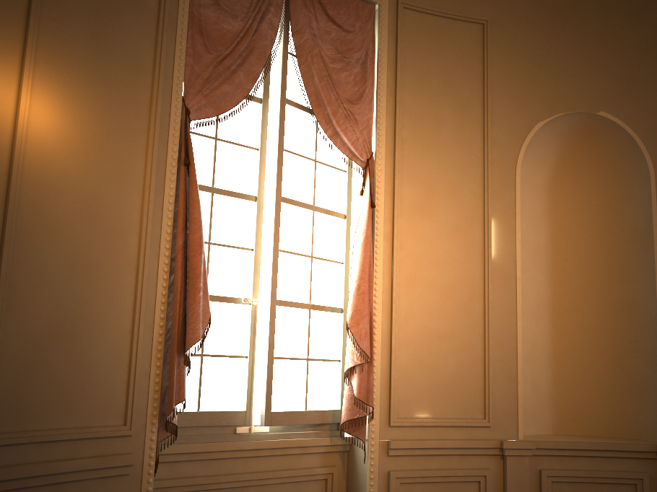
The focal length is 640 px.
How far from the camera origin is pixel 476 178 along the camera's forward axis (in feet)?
14.2

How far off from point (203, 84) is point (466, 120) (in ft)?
6.05

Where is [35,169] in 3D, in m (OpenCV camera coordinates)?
(-1.22, -0.32, 2.74)

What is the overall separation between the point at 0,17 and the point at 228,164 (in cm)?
143

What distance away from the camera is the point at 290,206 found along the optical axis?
12.8 feet

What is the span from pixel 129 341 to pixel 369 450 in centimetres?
159

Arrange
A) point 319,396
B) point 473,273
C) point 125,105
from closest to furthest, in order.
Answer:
1. point 125,105
2. point 319,396
3. point 473,273

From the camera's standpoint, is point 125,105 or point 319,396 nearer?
point 125,105

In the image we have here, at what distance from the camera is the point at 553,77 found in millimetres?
4527

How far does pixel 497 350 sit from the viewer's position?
13.5 ft

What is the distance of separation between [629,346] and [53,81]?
3905mm

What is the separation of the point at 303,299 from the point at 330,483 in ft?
3.75

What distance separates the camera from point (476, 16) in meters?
4.53

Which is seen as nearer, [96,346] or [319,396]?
[96,346]

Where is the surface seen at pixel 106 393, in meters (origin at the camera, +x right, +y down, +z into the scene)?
(-1.00, 0.67, 2.91)

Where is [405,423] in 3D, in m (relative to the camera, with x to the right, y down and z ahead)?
(0.47, 1.08, 3.86)

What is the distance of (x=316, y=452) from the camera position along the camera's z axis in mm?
3868

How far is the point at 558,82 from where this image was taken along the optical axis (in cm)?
452

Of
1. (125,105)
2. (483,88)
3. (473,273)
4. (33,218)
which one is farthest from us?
(483,88)

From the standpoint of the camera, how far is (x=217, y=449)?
11.4 ft

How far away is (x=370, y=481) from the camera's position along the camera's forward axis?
12.3 ft

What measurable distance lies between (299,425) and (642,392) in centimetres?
235

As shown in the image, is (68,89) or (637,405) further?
(637,405)
